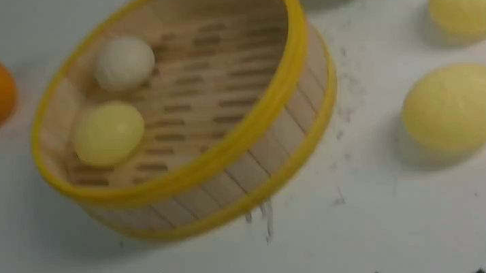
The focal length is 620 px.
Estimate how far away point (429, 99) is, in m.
0.328
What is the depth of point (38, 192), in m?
0.530
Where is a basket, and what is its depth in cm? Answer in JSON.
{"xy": [233, 101], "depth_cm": 42.4}
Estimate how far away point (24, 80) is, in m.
0.646
